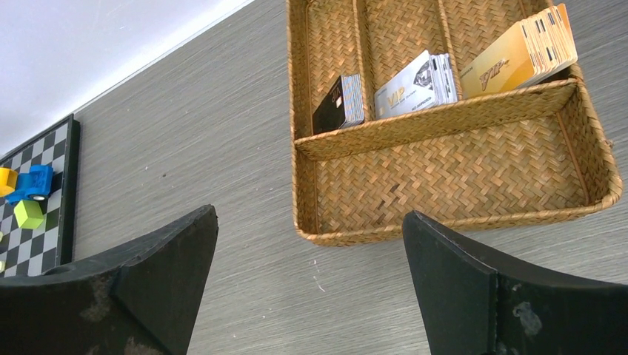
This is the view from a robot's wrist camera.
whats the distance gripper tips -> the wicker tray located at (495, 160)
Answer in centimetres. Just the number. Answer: 23.8
